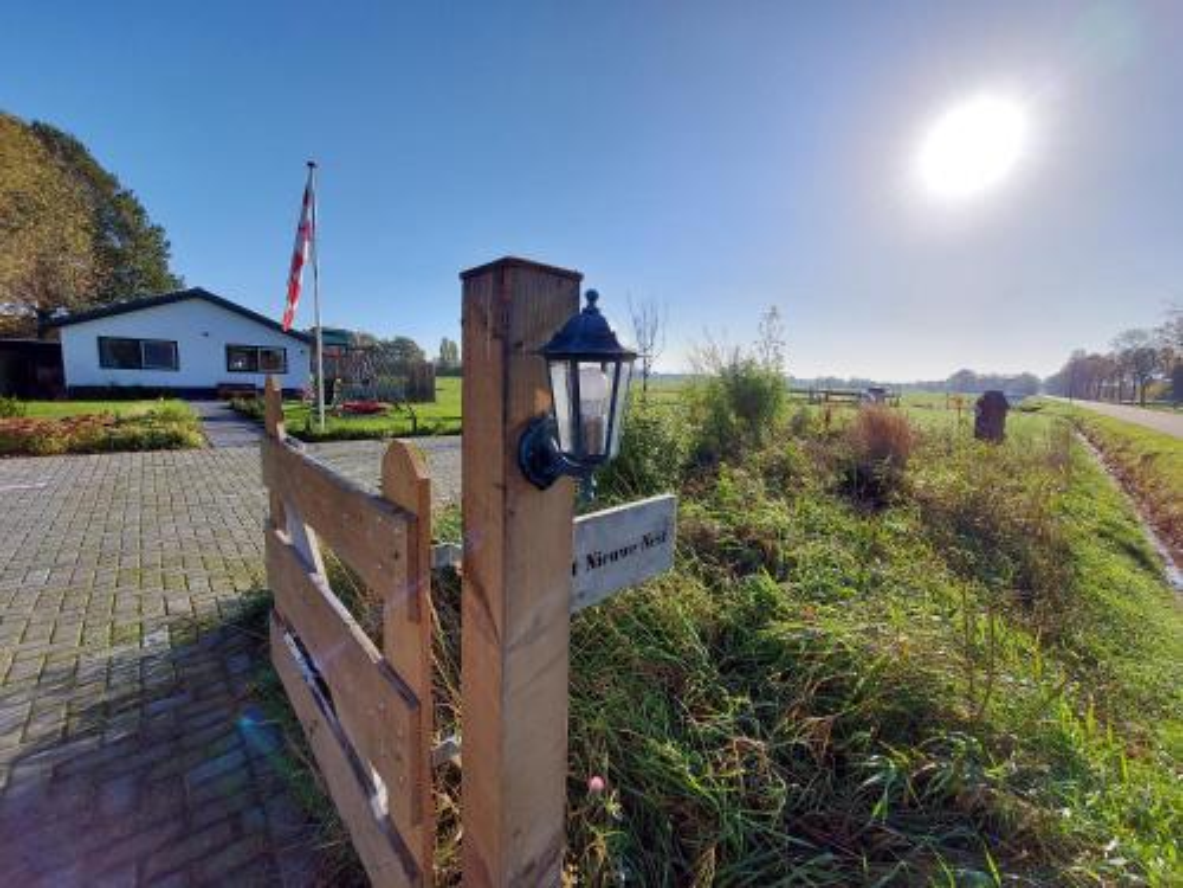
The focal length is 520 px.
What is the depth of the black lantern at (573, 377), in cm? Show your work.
Endpoints: (595, 289), (542, 491)
Actual size: about 37.8 cm
Apparent size = sqrt((595 - 542)^2 + (491 - 289)^2) = 209 px
Distance = focal length * actual size / apparent size = 520 * 37.8 / 209 = 94.0 cm
